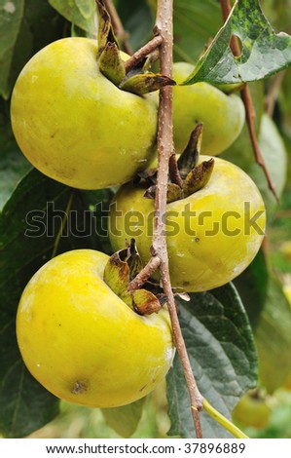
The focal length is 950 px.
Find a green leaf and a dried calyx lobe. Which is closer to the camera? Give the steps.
Green leaf: pixel (212, 360), depth: about 47.8 cm
Dried calyx lobe: pixel (186, 171), depth: about 40.5 cm
Comparison: 40.5 < 47.8
Closer: dried calyx lobe
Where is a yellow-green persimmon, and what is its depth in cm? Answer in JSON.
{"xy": [89, 335], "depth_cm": 35.6}
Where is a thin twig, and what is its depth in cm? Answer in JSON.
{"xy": [254, 137], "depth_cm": 48.7}
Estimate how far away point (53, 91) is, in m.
0.38
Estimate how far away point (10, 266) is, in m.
0.45
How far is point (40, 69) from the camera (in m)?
0.38
